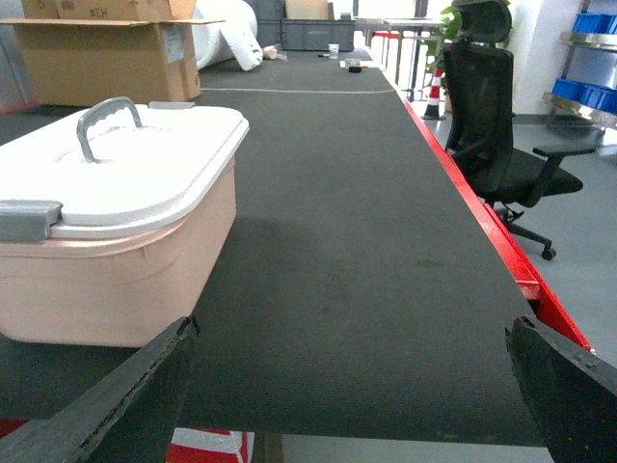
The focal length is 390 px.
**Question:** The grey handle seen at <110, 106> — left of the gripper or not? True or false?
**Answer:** true

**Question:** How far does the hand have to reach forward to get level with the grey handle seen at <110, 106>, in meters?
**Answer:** Approx. 0.344 meters.

